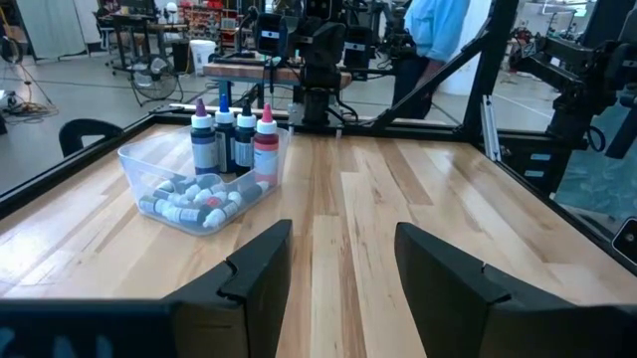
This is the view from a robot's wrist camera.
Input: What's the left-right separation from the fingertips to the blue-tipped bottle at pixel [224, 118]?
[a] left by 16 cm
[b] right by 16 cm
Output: a
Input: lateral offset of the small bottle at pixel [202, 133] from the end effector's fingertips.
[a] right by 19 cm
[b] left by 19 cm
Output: b
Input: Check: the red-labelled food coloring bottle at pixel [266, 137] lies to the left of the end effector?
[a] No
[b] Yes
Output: b
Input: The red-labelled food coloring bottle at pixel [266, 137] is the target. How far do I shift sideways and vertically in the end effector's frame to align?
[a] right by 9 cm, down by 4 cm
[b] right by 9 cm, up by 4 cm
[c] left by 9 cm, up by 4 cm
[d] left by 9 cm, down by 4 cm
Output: d
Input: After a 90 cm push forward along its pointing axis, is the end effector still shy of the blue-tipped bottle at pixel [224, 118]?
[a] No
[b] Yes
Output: a
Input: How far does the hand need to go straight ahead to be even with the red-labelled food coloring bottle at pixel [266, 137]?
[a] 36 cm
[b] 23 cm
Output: a
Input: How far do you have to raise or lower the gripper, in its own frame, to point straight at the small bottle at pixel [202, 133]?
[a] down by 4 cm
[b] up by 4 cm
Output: a
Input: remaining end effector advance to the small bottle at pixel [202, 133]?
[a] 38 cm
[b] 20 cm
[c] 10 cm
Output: a
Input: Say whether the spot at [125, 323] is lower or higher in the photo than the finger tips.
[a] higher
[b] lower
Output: b
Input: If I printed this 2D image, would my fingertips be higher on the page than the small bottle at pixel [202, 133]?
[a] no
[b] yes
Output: a
